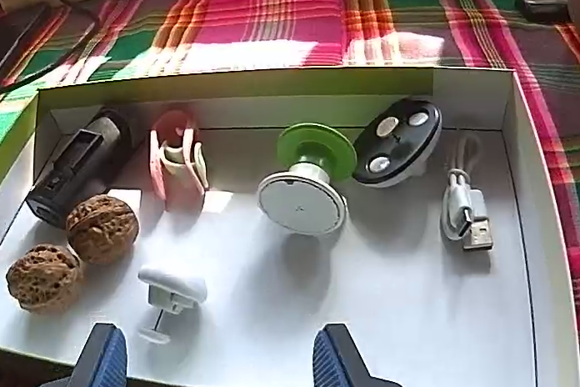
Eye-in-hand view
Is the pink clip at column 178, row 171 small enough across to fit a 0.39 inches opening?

no

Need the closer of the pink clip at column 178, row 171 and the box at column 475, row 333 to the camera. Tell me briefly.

The box is closest.

